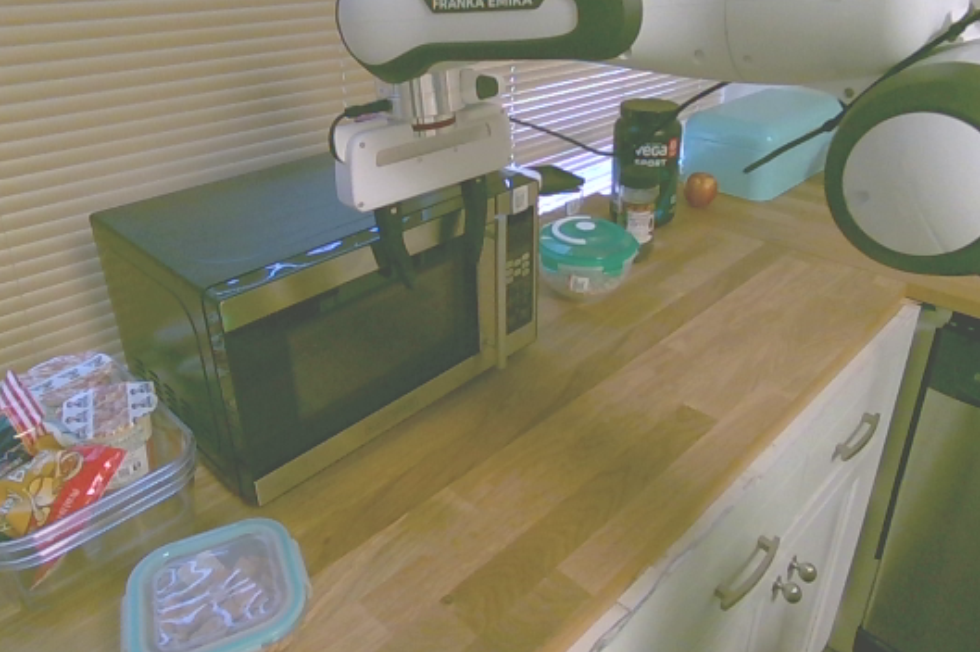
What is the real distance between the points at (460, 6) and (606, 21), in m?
0.11
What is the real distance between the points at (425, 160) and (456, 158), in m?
0.04
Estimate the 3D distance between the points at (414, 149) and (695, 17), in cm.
34.0
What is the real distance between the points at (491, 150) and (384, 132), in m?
0.14
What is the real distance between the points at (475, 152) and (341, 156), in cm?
14.7
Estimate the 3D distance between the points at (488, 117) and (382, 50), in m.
0.23
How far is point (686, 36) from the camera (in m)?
0.46
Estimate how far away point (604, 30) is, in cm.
45.8
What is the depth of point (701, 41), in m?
0.46
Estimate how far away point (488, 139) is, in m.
0.77
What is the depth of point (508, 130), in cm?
78.3
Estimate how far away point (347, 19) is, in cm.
56.2
